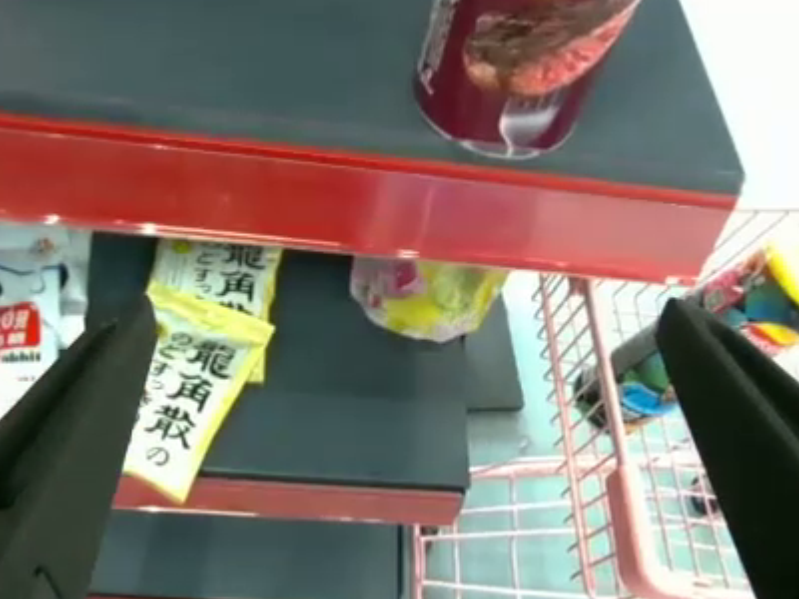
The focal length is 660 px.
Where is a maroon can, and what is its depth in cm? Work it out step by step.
Pixel: (528, 54)
Edge pixels: (416, 70), (600, 70)
Span in the image = 600 − 416 = 184 px
Actual span ≈ 6.3 cm
Distance from the camera = focal length × actual span ÷ span in the image = 660 × 6.3 ÷ 184 = 22.6 cm
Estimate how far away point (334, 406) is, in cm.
64.0
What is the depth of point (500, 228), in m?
0.260
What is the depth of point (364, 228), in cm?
25.7
